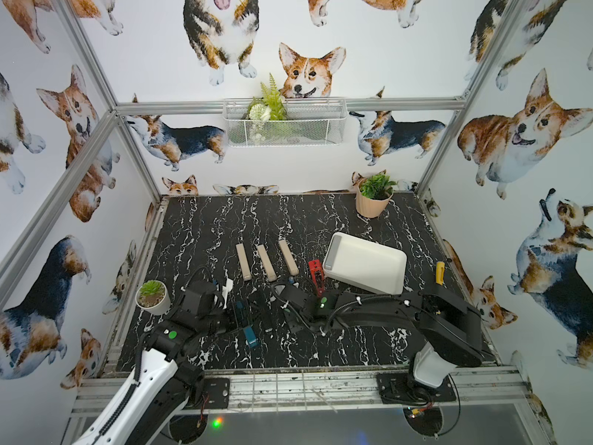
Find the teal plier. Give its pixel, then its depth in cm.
(251, 339), 82.3 cm
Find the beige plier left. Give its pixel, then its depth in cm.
(245, 265), 98.3 cm
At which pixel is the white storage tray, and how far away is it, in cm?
(375, 267), 102.3 cm
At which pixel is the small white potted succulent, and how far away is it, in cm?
(153, 297), 84.8 cm
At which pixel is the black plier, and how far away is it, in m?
(267, 319), 0.885 m
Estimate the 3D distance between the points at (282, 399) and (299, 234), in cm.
56.2
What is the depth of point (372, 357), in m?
0.81
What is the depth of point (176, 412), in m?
0.62
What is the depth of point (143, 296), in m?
0.86
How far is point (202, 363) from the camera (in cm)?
80.6
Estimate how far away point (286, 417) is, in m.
0.75
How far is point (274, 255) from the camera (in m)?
1.04
